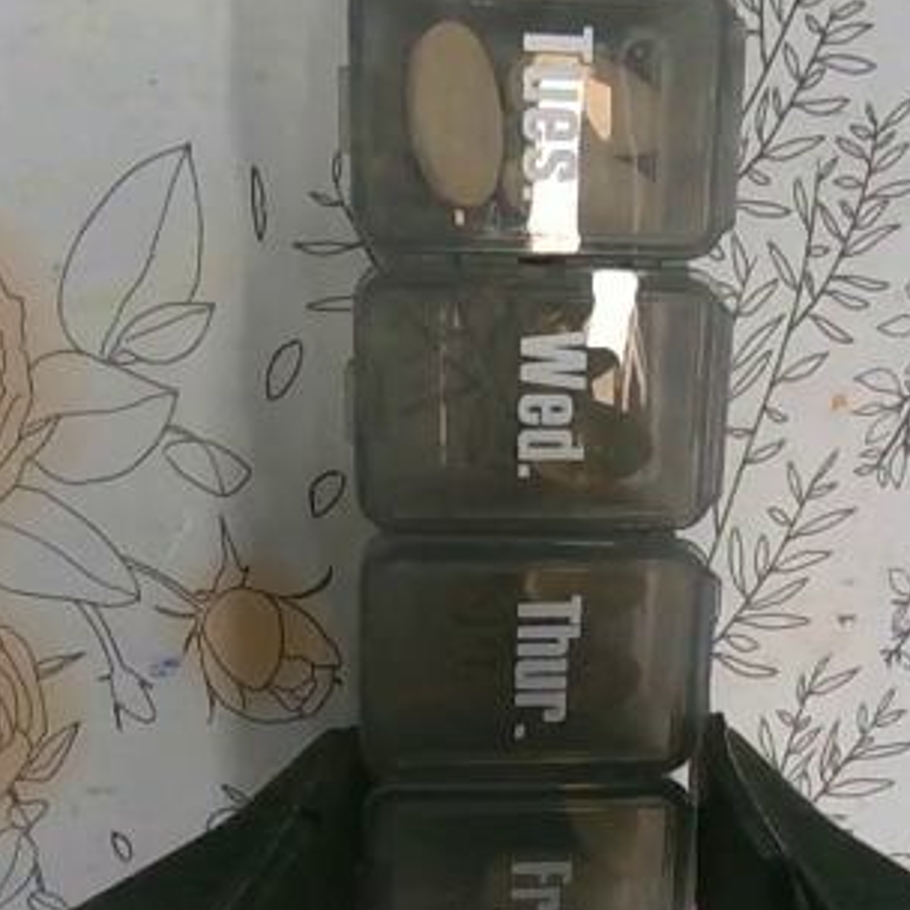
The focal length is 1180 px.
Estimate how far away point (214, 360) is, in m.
0.137
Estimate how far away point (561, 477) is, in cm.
12.4
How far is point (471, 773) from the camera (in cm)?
13.1
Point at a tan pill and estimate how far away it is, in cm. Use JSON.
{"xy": [453, 79], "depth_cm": 11.3}
